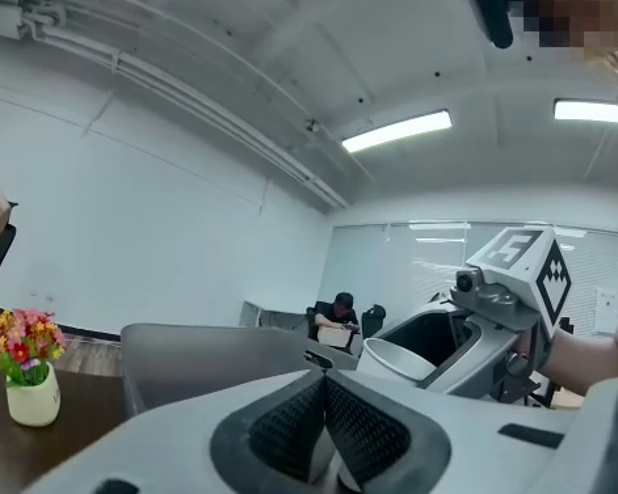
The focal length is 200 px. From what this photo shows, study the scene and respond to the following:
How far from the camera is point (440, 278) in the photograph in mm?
2124

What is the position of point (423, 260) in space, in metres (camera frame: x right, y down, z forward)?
(1.496, 0.144, 2.357)

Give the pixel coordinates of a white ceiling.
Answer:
(297,20)

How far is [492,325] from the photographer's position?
106 millimetres

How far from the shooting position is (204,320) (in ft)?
7.627

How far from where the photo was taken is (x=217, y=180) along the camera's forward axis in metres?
2.495

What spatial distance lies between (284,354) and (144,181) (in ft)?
8.319

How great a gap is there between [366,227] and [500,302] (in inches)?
124.89

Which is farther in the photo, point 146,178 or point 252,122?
point 252,122

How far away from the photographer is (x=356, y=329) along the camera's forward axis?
7.131ft

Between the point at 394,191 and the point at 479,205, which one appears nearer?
the point at 479,205

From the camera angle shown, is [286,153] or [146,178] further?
[286,153]

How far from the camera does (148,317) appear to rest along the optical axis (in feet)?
6.148

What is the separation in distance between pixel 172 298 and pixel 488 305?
106.97 inches

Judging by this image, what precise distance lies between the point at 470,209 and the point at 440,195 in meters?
0.470

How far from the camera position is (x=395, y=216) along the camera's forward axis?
284.9 centimetres

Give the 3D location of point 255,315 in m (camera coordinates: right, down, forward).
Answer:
(-0.817, 1.009, 2.794)

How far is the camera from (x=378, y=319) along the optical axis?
2150mm
